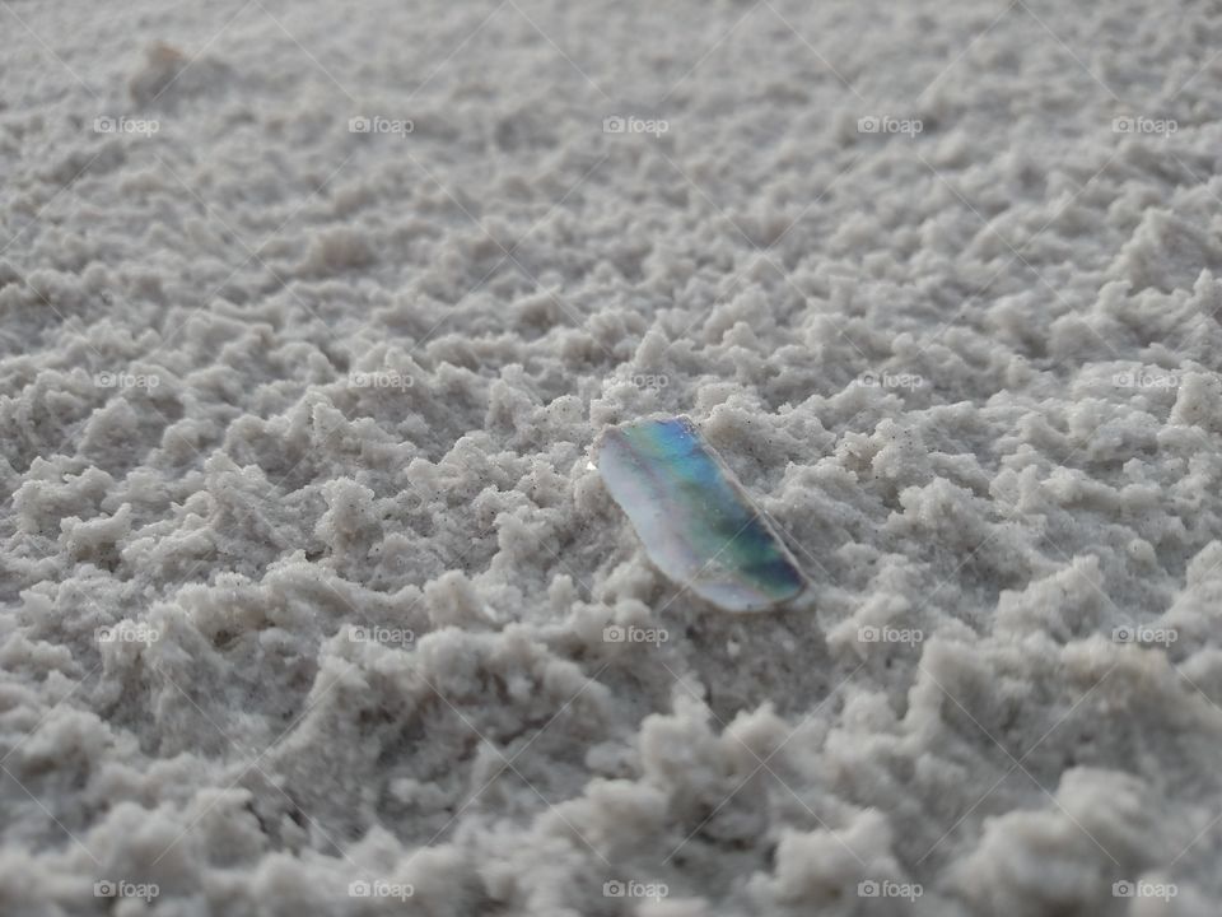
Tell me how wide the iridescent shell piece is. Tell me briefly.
Around 0.3 in, I'd say.

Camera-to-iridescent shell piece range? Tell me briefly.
I'd say 4.6 in.

